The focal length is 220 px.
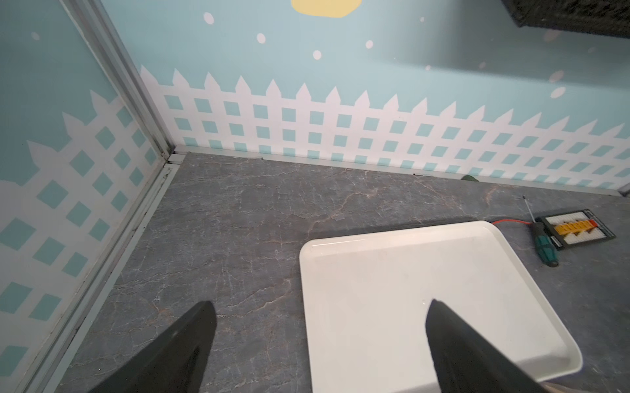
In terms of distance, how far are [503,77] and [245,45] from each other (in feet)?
1.523

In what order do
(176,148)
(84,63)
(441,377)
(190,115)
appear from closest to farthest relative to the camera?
(441,377) → (84,63) → (190,115) → (176,148)

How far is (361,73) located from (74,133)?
1.551 ft

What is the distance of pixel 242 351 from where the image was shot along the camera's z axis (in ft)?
0.977

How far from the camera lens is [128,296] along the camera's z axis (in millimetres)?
323

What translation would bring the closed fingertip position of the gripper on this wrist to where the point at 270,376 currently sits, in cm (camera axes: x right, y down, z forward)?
(-6.2, 17.6, 19.0)

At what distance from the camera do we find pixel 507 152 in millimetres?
524

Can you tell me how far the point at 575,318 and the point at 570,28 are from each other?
0.427m

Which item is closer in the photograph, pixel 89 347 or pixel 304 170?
pixel 89 347

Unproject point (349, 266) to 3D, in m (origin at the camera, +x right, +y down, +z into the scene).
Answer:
(0.054, 0.120, 0.376)

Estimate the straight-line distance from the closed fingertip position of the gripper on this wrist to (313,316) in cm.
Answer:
25.9

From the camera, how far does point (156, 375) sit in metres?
0.064

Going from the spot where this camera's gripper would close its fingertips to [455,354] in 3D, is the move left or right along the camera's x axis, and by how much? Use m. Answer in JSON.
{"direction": "right", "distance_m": 0.048}

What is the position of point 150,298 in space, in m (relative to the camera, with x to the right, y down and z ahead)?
(-0.247, 0.150, 0.325)

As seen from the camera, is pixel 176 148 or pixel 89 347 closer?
pixel 89 347

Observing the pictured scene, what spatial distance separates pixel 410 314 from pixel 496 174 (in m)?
0.456

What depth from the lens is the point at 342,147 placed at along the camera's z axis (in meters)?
0.527

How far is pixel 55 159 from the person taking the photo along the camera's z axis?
1.038 feet

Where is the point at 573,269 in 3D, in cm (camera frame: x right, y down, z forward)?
(48.7, 14.2, 41.9)

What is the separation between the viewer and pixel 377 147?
1.723 feet

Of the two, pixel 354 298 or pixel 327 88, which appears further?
pixel 327 88

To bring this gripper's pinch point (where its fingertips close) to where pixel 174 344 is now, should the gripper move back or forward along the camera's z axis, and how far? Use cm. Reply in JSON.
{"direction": "back", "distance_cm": 2.3}

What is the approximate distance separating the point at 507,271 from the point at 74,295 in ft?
2.404

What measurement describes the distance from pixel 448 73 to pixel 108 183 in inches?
25.42

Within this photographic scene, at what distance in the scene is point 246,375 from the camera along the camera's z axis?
28.4cm

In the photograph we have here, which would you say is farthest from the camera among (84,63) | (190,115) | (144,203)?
(190,115)

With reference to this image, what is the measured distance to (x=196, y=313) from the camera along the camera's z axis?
0.280 ft
